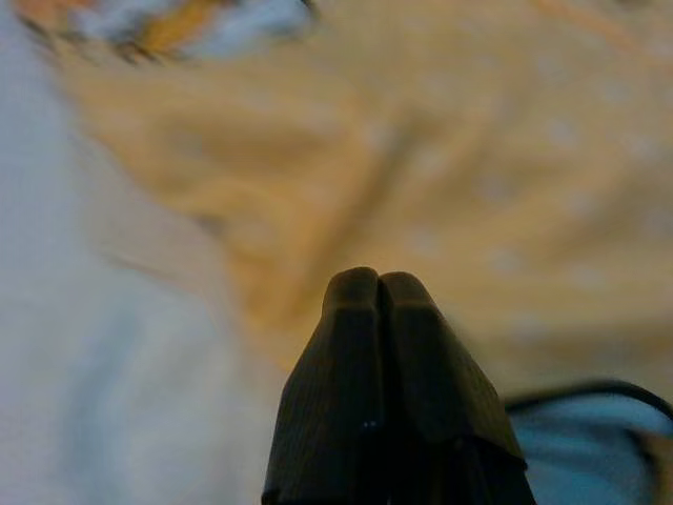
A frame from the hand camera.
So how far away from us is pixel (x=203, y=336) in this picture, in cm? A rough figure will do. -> 18 cm
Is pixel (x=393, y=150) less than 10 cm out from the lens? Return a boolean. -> false
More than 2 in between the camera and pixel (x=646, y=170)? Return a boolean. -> true
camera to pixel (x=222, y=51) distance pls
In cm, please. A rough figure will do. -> 26 cm
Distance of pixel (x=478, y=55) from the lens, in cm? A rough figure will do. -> 19 cm
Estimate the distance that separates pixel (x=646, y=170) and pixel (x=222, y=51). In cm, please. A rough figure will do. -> 23 cm
